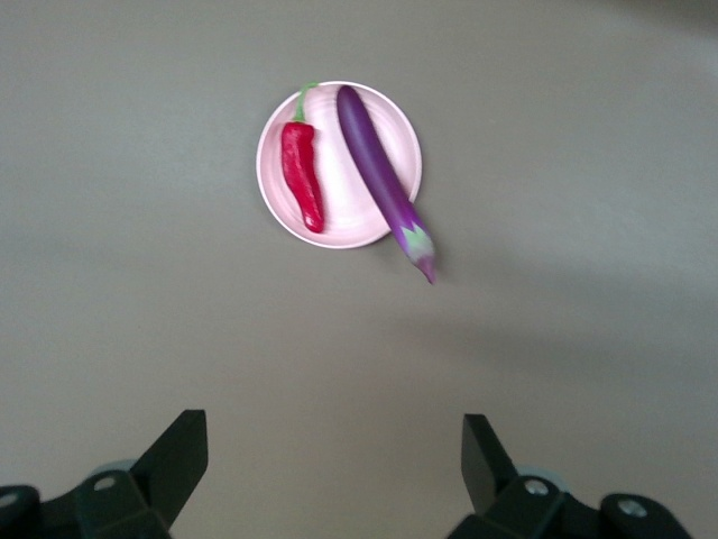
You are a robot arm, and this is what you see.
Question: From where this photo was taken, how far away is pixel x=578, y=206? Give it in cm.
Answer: I'd say 55.1 centimetres.

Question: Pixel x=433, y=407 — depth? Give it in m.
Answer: Roughly 0.597 metres from the viewpoint.

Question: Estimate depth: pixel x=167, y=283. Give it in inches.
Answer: Maybe 22.9 inches.

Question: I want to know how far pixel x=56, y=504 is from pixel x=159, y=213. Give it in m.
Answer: Approximately 0.520 metres.

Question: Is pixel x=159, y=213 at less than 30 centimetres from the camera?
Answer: Nope

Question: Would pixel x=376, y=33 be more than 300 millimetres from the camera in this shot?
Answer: Yep

